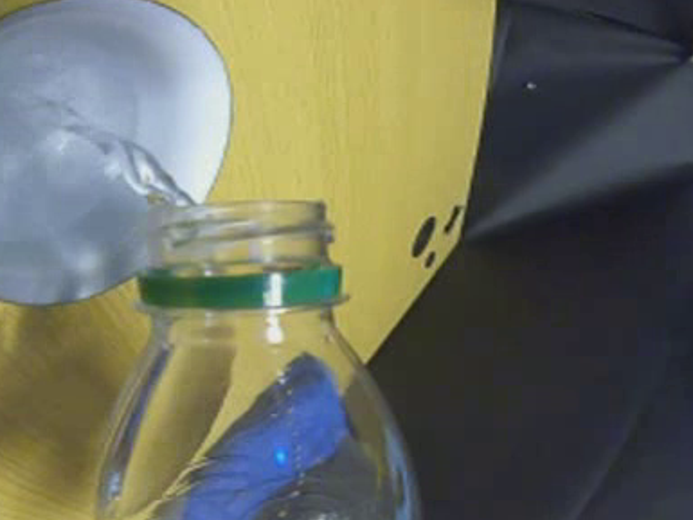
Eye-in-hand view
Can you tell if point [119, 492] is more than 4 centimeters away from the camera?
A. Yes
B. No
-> A
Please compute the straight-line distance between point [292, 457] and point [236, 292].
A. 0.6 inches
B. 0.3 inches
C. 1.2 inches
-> C
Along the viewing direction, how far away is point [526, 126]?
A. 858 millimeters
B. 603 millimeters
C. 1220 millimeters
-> B
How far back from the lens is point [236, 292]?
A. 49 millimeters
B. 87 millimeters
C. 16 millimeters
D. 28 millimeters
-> B
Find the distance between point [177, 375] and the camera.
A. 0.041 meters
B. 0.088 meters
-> B
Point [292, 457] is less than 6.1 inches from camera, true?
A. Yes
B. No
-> A
